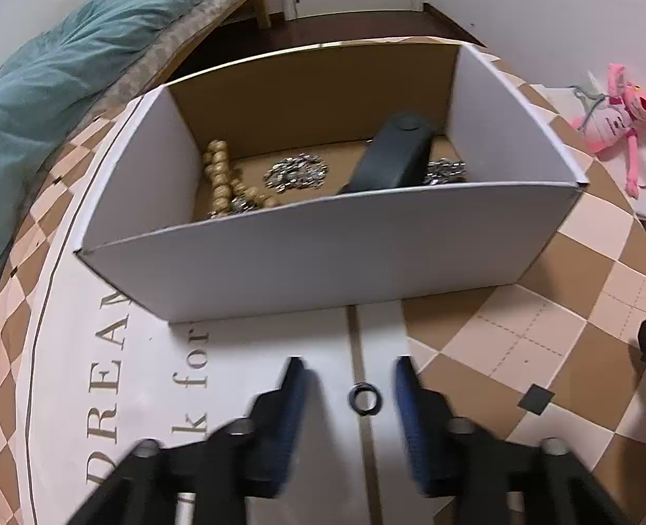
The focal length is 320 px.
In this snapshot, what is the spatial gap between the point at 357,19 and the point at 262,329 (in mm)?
2075

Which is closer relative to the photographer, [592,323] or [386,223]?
[386,223]

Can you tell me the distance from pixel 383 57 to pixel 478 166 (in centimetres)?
7.9

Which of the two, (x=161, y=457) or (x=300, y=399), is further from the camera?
(x=300, y=399)

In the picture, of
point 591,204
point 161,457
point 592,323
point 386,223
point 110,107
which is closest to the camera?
point 161,457

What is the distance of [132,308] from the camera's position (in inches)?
6.10

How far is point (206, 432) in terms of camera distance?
117mm

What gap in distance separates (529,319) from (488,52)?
32.8 cm

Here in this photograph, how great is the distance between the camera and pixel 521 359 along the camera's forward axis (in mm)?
115

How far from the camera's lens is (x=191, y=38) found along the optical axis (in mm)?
644

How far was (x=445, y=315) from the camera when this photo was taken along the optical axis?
131mm

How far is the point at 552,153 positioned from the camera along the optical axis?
0.09 m

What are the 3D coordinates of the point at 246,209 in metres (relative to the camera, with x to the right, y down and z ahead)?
(-0.041, -0.028, 0.168)

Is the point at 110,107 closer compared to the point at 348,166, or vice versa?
the point at 348,166

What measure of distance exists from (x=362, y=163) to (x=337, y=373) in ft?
0.27

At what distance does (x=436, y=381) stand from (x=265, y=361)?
72 millimetres

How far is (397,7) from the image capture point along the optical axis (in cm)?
161.0

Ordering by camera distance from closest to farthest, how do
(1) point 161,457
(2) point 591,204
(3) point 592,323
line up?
(1) point 161,457 → (3) point 592,323 → (2) point 591,204

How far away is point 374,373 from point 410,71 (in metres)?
0.16

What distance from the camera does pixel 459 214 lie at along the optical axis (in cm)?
8.8

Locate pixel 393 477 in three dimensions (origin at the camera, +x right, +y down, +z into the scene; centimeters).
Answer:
(2.5, 8.1, 9.9)

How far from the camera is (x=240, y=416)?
12.0 centimetres

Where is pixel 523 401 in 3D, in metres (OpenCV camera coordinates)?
(0.083, 0.057, 0.105)
